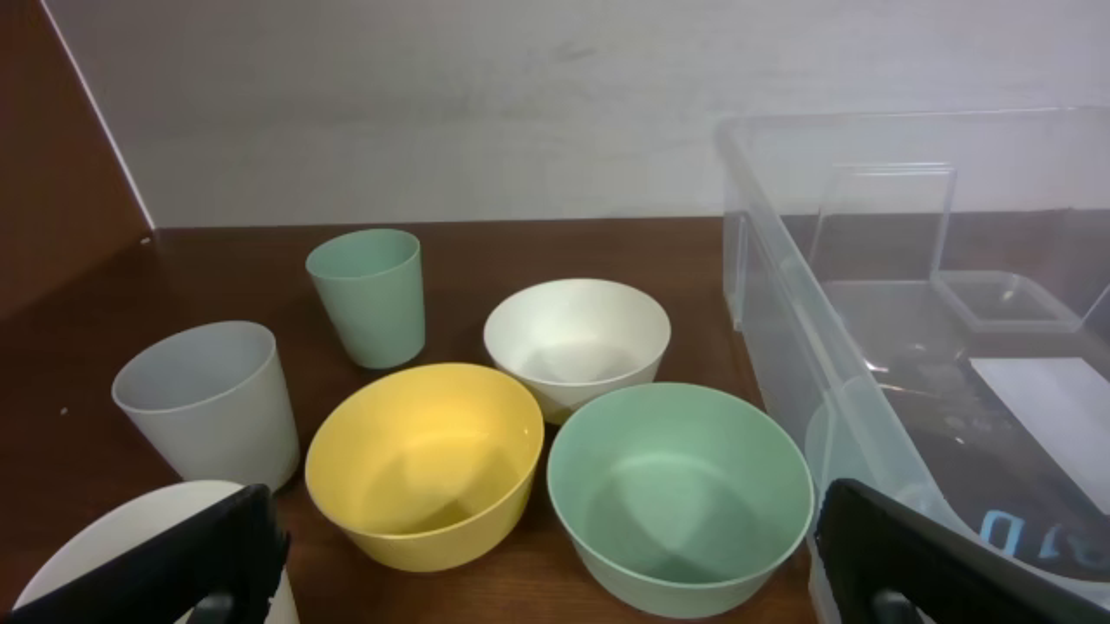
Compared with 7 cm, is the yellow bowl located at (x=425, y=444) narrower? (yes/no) no
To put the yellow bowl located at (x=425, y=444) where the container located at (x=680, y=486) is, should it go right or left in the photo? right
